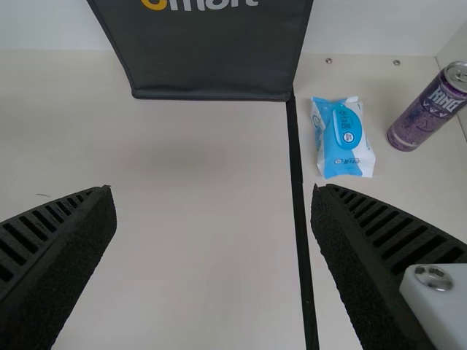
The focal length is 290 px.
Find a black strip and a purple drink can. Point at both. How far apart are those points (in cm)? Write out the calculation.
Black strip: pixel (298, 182), depth ≈ 46.9 cm
Purple drink can: pixel (427, 112), depth ≈ 41.0 cm
Offset across the image ≈ 20.3 cm
Depth offset = 46.9 − 41.0 = 5.9 cm
Total distance = √(offset across the image² + depth offset²) = √(20.3² + 5.9²) = 21.1 cm
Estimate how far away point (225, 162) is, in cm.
48.1
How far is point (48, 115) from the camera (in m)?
0.516
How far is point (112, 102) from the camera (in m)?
0.530
